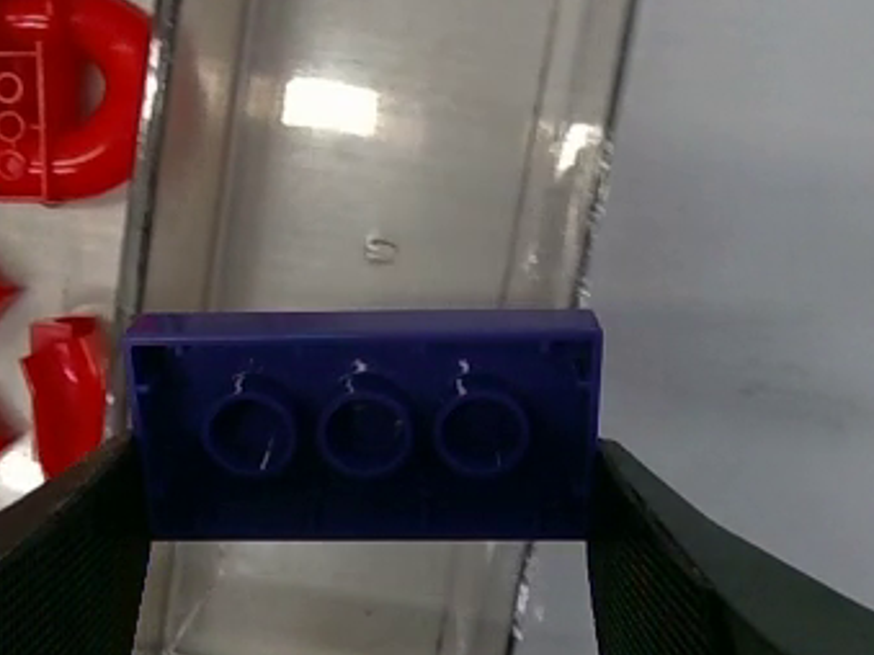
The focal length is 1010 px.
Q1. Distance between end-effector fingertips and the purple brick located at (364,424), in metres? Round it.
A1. 0.02

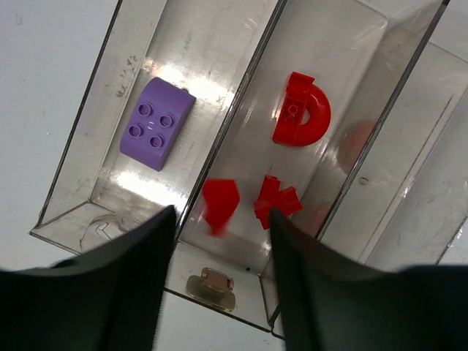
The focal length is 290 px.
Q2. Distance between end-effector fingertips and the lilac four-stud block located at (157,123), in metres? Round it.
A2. 0.09

